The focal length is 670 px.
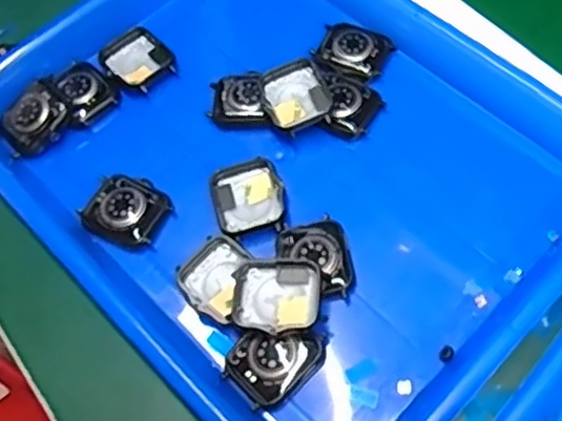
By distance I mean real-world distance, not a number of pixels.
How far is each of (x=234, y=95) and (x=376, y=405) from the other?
19.7 cm

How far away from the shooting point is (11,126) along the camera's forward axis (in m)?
0.42

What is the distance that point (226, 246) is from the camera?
1.193 feet

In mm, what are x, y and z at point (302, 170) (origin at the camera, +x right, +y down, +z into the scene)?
(13, -23, 384)

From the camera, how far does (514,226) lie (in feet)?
1.17

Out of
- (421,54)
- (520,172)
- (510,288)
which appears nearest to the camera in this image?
(510,288)

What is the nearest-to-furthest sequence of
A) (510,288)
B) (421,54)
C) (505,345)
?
(505,345) → (510,288) → (421,54)

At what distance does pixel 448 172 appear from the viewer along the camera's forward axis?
382mm

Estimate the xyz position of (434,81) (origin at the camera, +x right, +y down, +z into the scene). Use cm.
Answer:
(9.4, -7.9, 40.4)

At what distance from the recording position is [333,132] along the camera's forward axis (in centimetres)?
39.3

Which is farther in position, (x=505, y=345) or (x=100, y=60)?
(x=100, y=60)

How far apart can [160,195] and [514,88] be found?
223 mm

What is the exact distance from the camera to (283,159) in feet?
1.28

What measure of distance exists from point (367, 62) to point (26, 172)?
213mm

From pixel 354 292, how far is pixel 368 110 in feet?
0.36

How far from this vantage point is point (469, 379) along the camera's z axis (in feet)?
0.97

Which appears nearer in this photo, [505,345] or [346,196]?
[505,345]

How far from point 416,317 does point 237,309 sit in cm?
9.0

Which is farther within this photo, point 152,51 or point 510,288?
point 152,51

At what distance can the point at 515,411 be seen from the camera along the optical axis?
0.29 metres

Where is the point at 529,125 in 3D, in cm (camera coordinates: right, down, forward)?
(14.8, -5.0, 38.6)

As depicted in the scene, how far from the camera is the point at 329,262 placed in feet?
1.13

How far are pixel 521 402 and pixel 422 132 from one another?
0.17 metres
